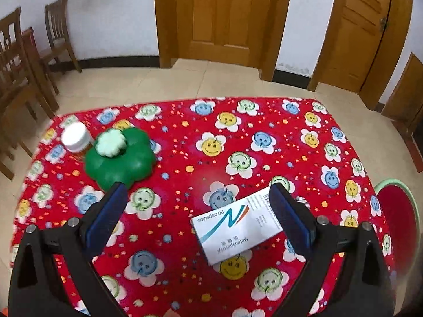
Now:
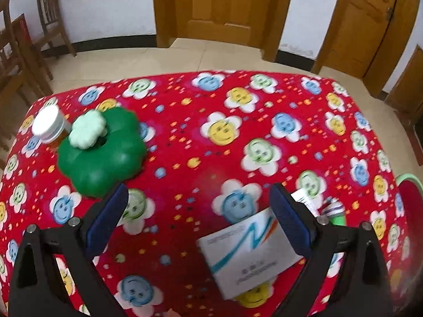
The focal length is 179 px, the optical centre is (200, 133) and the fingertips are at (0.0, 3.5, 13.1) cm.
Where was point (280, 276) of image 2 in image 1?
[254, 254]
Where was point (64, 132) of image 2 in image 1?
[90, 144]
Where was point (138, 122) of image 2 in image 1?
[149, 139]
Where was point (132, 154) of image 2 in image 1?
[145, 162]
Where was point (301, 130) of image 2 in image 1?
[276, 144]
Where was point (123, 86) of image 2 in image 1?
[135, 110]
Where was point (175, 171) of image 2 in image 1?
[176, 175]
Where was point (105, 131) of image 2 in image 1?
[125, 145]
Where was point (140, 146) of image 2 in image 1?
[151, 157]
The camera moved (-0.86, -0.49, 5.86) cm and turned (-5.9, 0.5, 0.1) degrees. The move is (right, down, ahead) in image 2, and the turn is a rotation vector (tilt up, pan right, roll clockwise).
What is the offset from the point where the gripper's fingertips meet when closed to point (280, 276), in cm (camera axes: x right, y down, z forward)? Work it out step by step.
Match in image 1: (254, 254)
Lens distortion: too large to triangulate
Depth by eye ≈ 9.3 cm
Right of the camera ≈ 6.2 cm
Down from the camera ≈ 11.0 cm
From the fingertips = (right, down, depth) - fingertips = (6.2, 11.0, 9.3) - (0.0, 3.5, 13.1) = (6.2, 7.5, -3.8) cm
If I closed now, would that point be between the fingertips? no
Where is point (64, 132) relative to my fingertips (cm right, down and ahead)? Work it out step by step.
Match in image 1: (90, 144)
Lens distortion: too large to triangulate
Depth by eye ≈ 14.8 cm
Right of the camera ≈ -14.3 cm
Down from the camera ≈ -0.2 cm
From the fingertips = (right, down, depth) - fingertips = (-14.3, -0.2, 14.8) - (0.0, 3.5, 13.1) = (-14.3, -3.7, 1.7) cm
If I closed now, would that point be between the fingertips? no
